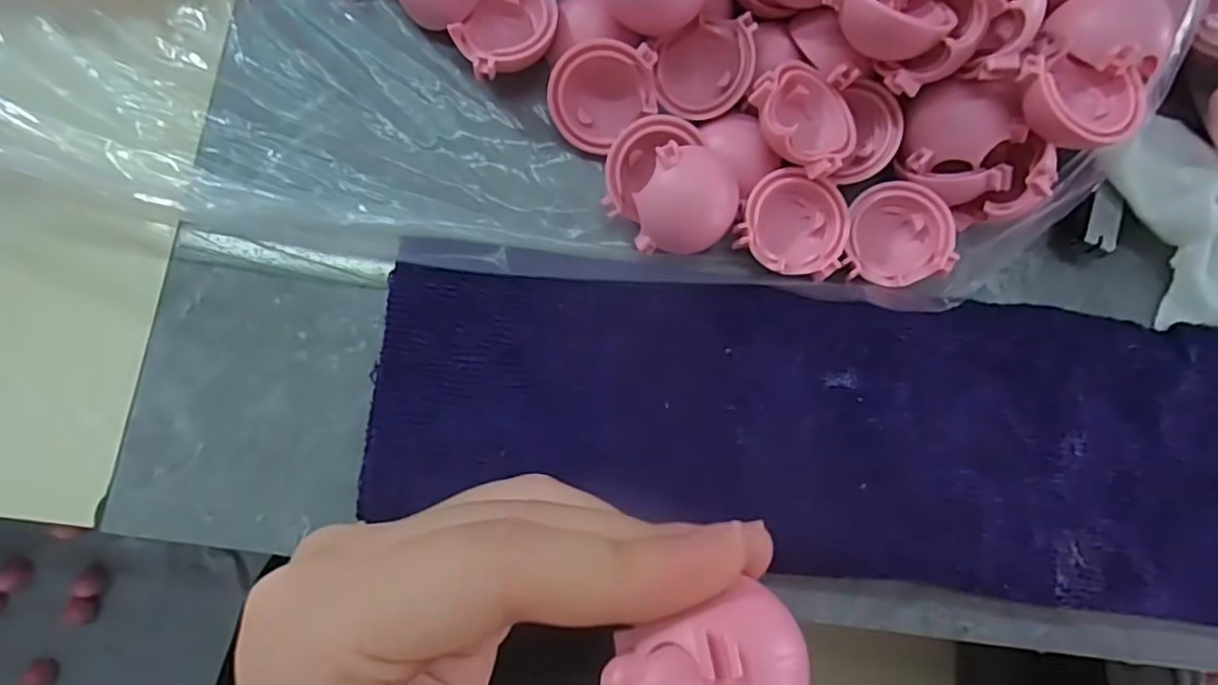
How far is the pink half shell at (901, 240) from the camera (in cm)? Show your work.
Edge pixels: (848, 234), (956, 234)
Actual size: about 3.1 cm
Size in the image = 956 - 848 = 108 px
Focal length: about 630 px
Distance = focal length * actual size / size in the image = 630 * 3.1 / 108 = 18.1 cm
